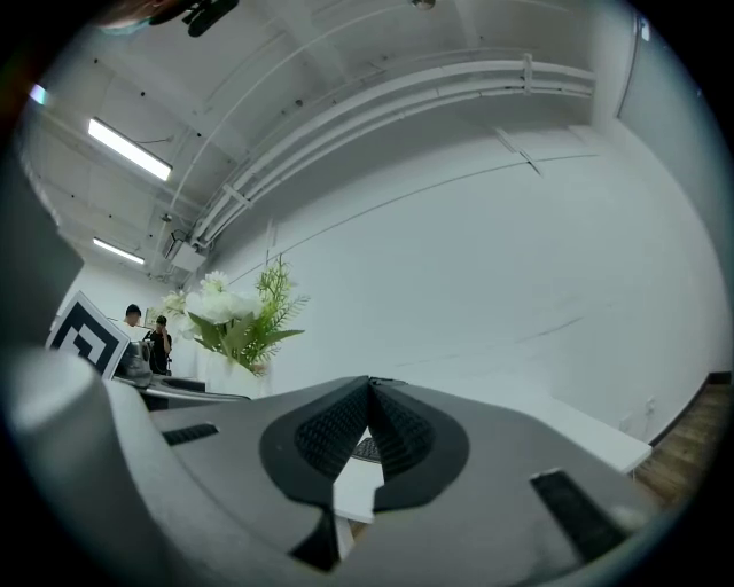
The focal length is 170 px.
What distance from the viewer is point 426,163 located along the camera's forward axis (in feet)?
4.381

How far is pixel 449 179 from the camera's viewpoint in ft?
3.798

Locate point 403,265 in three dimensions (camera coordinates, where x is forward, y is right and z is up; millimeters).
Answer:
(1127, 232, 173)

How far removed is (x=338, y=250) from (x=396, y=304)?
69.4 centimetres

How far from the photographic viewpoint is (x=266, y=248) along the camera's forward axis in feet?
6.559

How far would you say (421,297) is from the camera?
1012 millimetres

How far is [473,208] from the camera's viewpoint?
3.342 ft

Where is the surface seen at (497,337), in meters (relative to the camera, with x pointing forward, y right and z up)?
(0.767, 0.673, -0.242)

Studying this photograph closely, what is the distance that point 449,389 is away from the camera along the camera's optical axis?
79.4 centimetres

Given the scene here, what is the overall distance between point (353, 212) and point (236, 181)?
1500mm

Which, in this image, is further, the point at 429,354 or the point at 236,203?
the point at 236,203

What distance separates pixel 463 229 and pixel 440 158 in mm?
844

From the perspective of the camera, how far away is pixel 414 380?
0.883 meters

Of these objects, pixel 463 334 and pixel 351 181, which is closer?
pixel 463 334

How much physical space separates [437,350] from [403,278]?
488 mm

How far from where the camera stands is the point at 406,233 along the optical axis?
3.889 feet

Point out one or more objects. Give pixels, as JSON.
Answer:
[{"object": "flowers", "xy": [235, 317]}]

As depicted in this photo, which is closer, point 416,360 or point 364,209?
point 416,360
